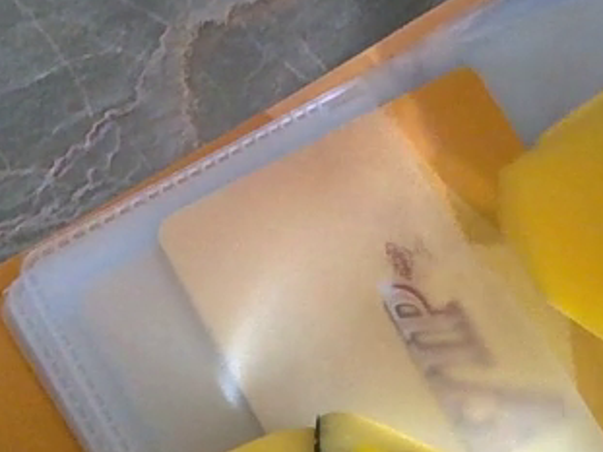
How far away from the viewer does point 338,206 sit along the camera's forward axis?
0.107 metres

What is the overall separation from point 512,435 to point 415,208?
0.034 m

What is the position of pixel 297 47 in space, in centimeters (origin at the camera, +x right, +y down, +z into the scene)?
(-0.1, -2.8, 11.8)

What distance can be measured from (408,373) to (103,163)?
51 millimetres

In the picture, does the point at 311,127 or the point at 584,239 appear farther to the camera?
the point at 311,127

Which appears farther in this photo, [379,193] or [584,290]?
[379,193]

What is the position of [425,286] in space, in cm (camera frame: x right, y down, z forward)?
(1.7, 0.8, 10.6)

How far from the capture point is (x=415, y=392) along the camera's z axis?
0.104m

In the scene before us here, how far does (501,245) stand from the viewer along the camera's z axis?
0.358 feet

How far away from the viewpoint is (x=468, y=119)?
11.5 cm

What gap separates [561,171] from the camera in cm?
8.3

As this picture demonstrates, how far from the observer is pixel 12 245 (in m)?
0.103

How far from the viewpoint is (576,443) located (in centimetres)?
10.6

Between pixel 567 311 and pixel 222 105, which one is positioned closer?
pixel 567 311

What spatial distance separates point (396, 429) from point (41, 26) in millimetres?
75

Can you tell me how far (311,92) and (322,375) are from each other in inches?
1.67

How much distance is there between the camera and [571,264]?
8.8cm

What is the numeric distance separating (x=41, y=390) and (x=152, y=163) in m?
0.034

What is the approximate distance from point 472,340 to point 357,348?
0.016 meters

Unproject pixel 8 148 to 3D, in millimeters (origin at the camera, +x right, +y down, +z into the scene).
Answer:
(-40, -11, 105)

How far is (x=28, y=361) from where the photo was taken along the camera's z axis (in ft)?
0.320
